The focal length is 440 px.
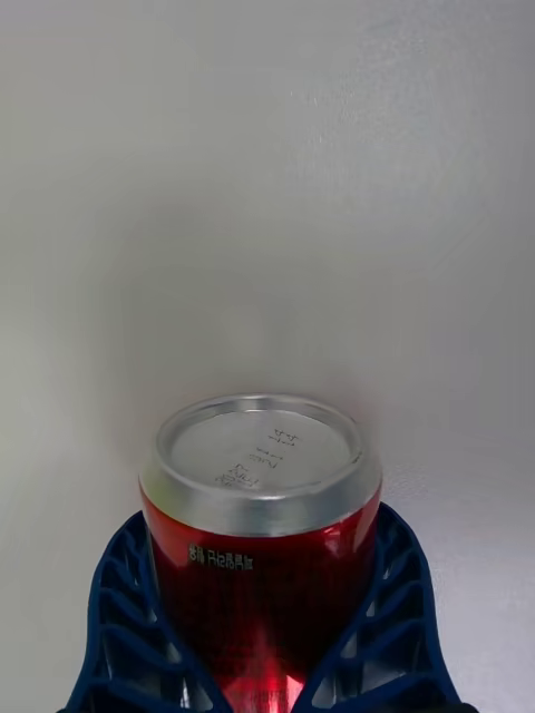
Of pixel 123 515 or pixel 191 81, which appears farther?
pixel 123 515

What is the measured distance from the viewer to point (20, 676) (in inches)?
7.24

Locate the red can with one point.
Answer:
(262, 525)

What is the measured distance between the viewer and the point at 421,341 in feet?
0.404

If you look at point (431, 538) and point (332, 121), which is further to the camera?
point (431, 538)

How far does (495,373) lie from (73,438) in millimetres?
137

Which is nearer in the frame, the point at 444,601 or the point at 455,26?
the point at 455,26

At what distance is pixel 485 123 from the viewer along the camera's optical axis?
10.7 centimetres

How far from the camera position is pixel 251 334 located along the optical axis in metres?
0.129

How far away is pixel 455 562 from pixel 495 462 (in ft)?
0.124

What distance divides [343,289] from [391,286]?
1.3cm

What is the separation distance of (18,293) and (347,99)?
11.3 cm

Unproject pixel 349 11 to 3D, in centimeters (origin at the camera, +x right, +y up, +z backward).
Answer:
(2.0, 8.2, -10.2)

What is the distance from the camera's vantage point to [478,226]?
0.372 feet

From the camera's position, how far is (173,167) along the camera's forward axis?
0.118 meters

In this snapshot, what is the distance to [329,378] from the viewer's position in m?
0.131

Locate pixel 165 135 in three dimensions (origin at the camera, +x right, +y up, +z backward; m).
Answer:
(-0.027, 0.060, -0.116)

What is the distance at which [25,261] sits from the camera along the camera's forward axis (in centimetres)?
13.6
